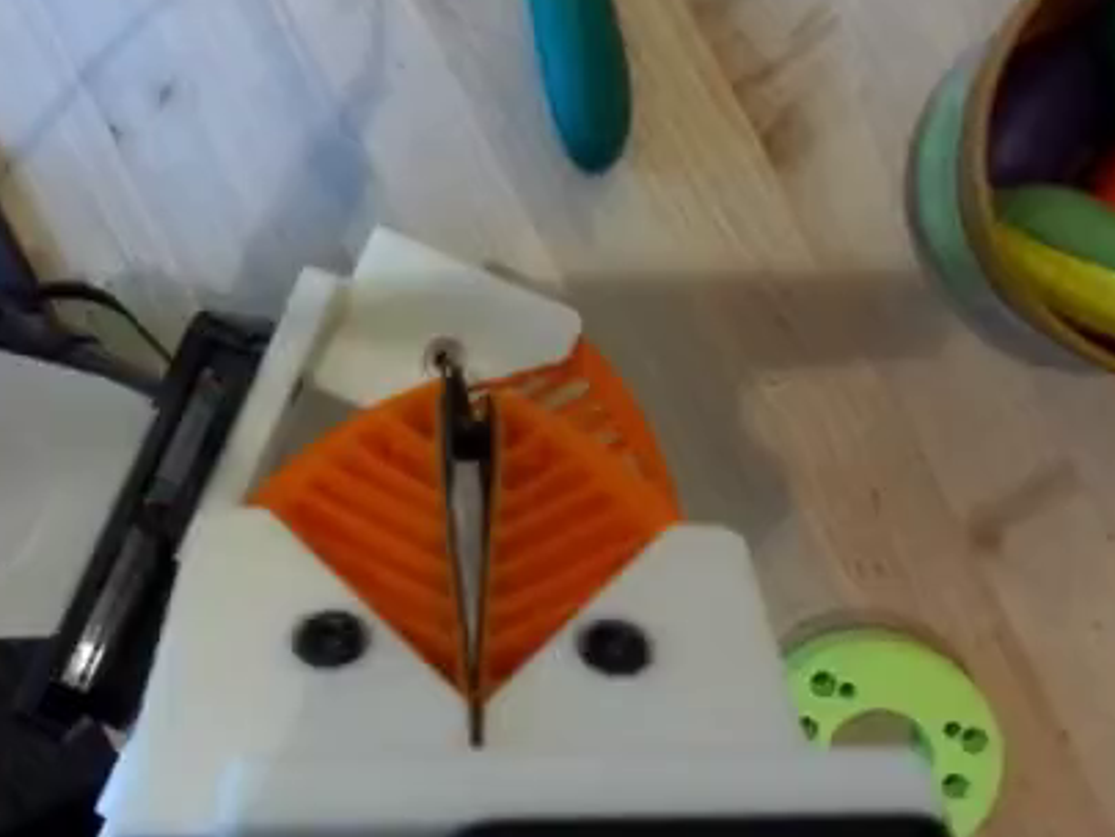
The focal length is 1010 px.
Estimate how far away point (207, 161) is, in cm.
41.5
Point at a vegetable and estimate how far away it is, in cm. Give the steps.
Position in the image: (576, 45)
Edges: (535, 58), (624, 38)
Size in the image = √((624 − 535)² + (58 − 38)²) = 91 px
Real size ≈ 3.3 cm
Depth = focal length × real size / size in the image = 1010 × 3.3 / 91 = 36.6 cm
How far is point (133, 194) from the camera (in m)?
0.420
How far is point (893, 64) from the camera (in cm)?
37.5
